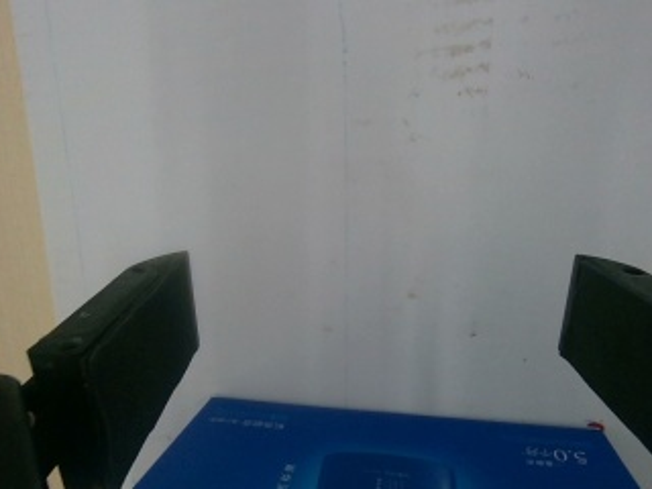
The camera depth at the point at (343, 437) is 25.9 centimetres.
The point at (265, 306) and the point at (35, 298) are 16.8 centimetres apart.
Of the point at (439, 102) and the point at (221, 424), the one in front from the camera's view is the point at (439, 102).
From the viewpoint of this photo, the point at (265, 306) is 27.9 centimetres away.
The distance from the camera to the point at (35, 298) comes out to 31.1 centimetres.
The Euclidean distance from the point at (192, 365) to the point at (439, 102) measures 22.6 centimetres.
